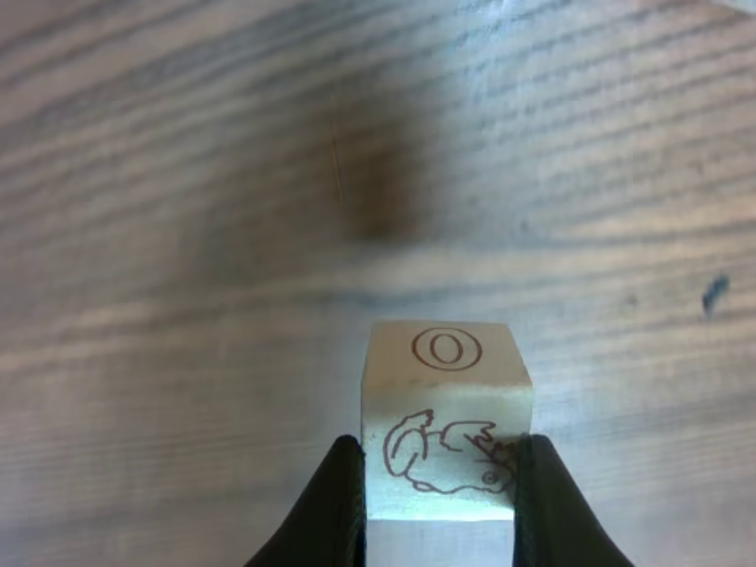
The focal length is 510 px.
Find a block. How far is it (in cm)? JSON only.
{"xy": [448, 388], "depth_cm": 8.9}
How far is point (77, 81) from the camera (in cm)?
13.7
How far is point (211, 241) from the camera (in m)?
0.154
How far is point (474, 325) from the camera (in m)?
0.112
